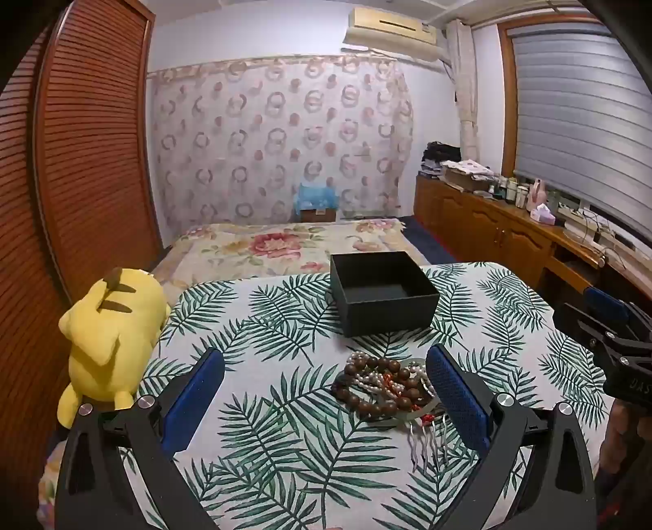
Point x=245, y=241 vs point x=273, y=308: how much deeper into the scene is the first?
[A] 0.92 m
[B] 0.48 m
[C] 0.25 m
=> A
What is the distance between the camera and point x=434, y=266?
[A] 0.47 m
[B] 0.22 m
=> A
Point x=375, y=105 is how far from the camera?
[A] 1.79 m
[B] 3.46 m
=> A
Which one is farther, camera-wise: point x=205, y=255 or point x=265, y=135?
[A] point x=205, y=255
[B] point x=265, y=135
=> B
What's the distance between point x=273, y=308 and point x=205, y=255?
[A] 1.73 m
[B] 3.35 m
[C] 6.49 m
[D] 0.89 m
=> D
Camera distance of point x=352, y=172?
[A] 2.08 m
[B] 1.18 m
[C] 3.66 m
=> A
